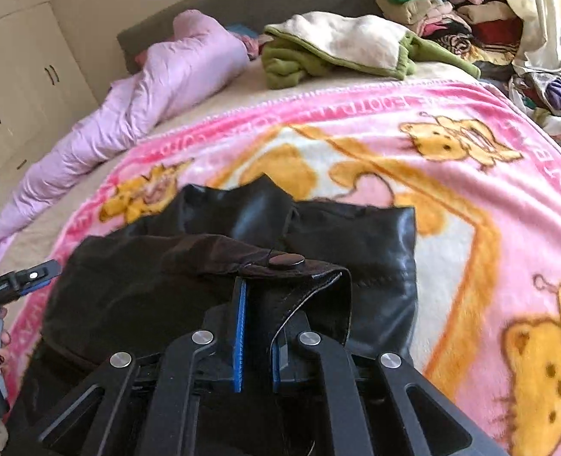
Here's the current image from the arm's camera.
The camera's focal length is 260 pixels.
Find which of the spot at pixel (199, 177) and the spot at pixel (137, 93) lies farther from the camera. Answer in JSON.
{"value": "spot at pixel (137, 93)"}
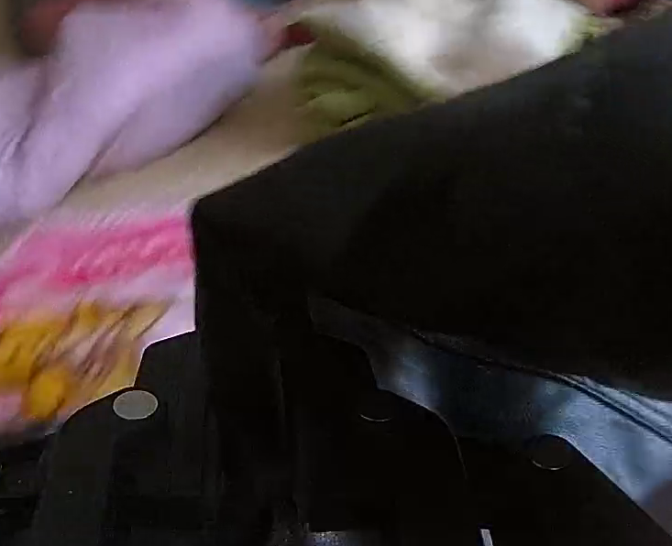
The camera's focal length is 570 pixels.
Find which of the spot at pixel (171, 117) and the spot at pixel (51, 8) lies farther from the camera. Answer in JSON.
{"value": "spot at pixel (51, 8)"}
